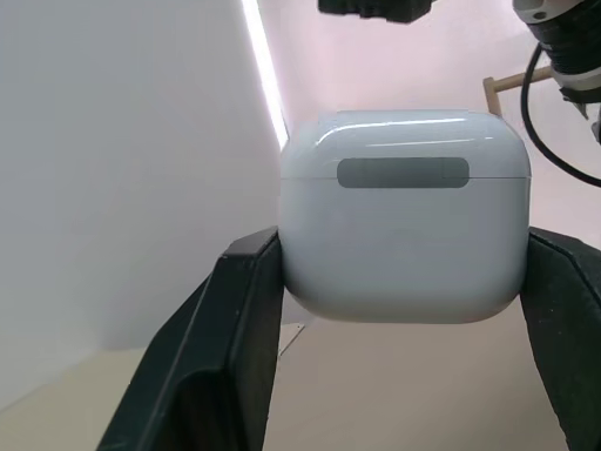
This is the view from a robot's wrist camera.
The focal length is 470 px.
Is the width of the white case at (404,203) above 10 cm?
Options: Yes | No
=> No
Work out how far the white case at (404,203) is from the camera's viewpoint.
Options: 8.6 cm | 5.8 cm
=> 8.6 cm
